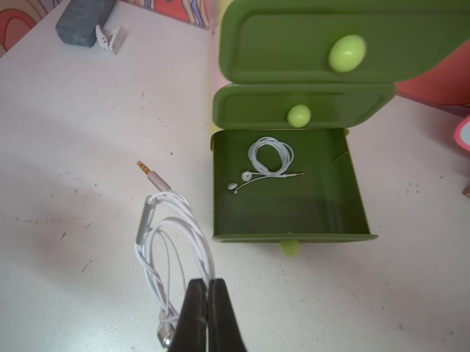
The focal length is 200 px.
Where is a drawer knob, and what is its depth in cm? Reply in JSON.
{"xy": [348, 51], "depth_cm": 15.4}
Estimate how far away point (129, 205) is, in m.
0.31
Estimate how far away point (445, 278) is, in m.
0.28
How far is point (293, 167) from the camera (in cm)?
33.2
